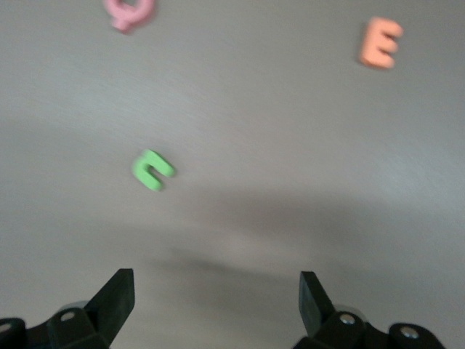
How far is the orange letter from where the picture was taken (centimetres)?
The range from the camera to the orange letter is 20.3 cm.

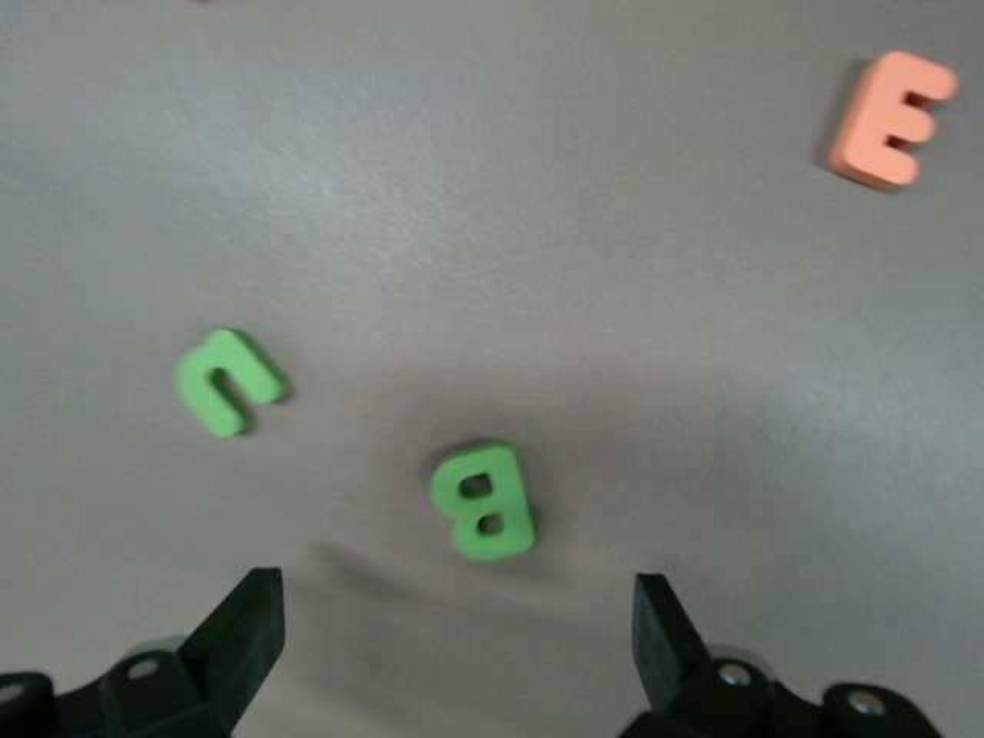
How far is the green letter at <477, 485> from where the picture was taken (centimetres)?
The range from the camera to the green letter at <477, 485> is 17.9 cm.

